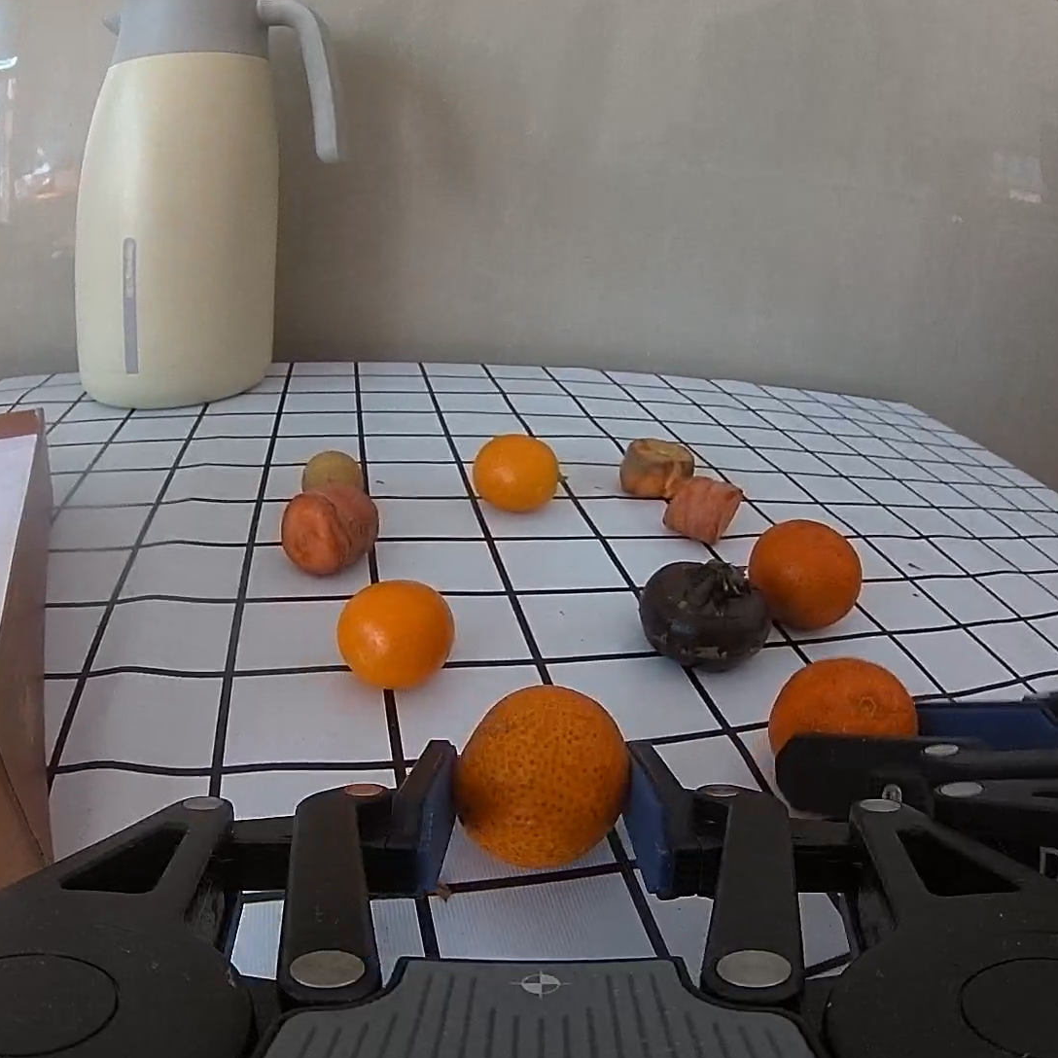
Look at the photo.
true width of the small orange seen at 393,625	3 centimeters
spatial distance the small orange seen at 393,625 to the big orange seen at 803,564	14 centimeters
